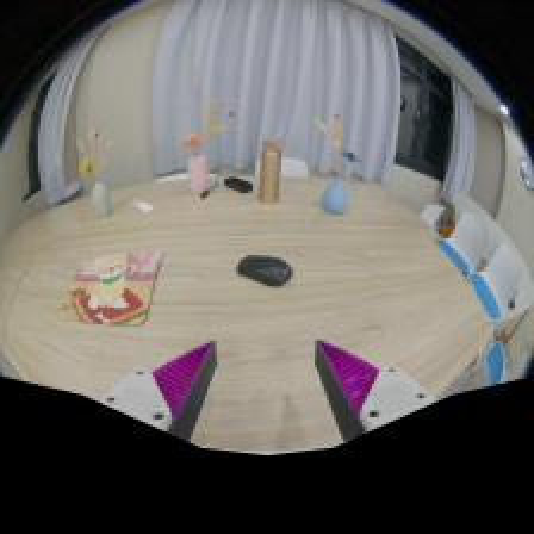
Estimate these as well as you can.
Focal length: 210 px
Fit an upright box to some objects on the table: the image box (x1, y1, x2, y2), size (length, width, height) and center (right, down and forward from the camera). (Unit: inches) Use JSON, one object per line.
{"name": "black computer mouse", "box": [238, 255, 293, 286], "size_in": [4.0, 2.0, 1.3], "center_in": [-0.2, 0.2, 16.1]}

